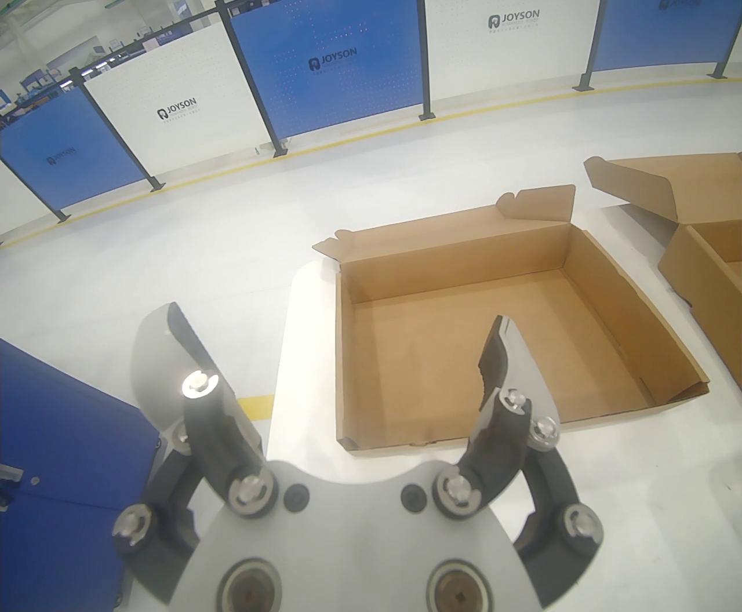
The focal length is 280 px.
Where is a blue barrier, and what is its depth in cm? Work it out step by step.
Location: (326, 62)
Opposite edges: (253, 76), (418, 35)
Size in pixels = sqrt((418 - 253)^2 + (76 - 35)^2) = 170 px
Actual size: about 143.9 cm
Depth = focal length * actual size / size in pixels = 280 * 143.9 / 170 = 237.0 cm
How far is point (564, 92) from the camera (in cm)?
243.8
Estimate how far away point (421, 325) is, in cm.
37.1
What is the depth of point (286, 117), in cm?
261.3
